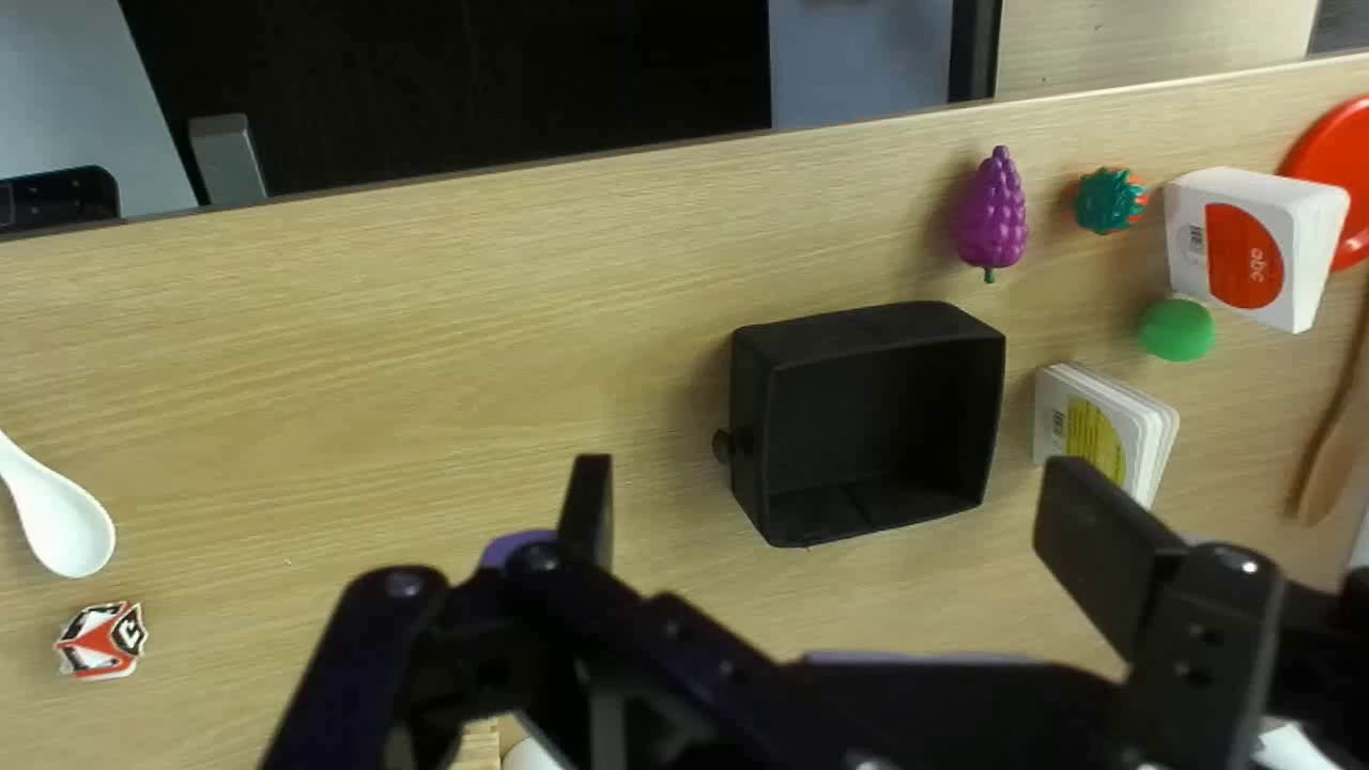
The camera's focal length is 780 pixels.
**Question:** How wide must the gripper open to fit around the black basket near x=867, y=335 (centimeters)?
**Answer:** 19.9cm

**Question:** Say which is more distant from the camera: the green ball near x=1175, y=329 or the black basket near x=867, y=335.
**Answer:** the green ball

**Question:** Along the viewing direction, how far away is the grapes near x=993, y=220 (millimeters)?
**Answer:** 502mm

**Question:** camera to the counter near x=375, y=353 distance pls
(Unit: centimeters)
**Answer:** 47.3cm

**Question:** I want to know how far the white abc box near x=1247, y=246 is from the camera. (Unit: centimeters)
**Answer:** 52.7cm

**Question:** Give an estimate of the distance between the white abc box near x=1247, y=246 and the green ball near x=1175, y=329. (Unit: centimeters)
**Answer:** 8.1cm

